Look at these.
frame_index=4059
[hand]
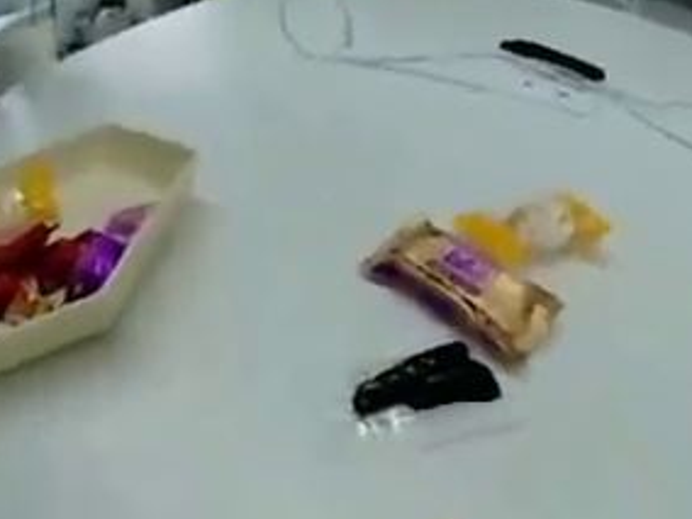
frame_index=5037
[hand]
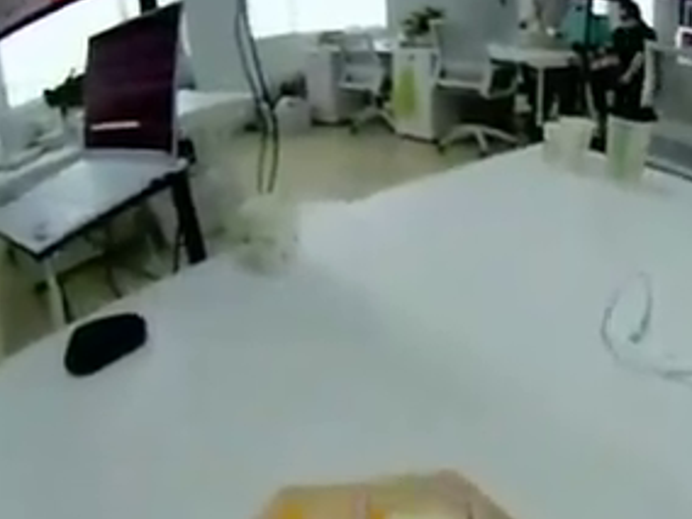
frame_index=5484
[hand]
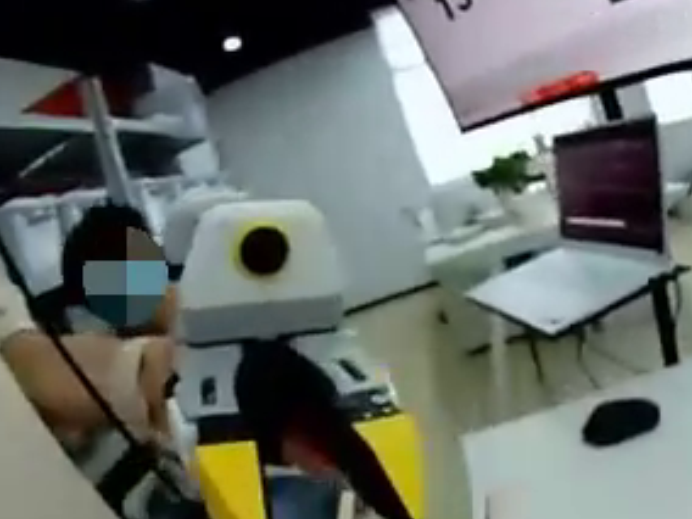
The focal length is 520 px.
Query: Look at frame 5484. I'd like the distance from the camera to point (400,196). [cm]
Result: Approximately 447 cm
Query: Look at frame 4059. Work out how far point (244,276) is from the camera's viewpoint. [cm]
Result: Approximately 24 cm
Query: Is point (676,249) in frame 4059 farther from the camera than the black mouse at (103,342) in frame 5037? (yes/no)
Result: No
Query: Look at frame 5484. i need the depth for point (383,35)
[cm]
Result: Approximately 429 cm
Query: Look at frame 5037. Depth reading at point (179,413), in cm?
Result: Approximately 42 cm
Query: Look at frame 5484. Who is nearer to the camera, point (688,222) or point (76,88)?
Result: Point (76,88)
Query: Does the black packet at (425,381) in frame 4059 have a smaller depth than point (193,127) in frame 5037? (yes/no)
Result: Yes
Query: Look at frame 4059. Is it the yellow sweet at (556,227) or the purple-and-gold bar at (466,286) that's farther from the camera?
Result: The yellow sweet
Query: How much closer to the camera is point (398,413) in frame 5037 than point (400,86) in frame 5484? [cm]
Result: 394 cm
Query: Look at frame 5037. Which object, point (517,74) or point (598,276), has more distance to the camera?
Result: Point (517,74)
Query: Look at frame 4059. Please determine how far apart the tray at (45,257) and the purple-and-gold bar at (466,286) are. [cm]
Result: Approximately 21 cm
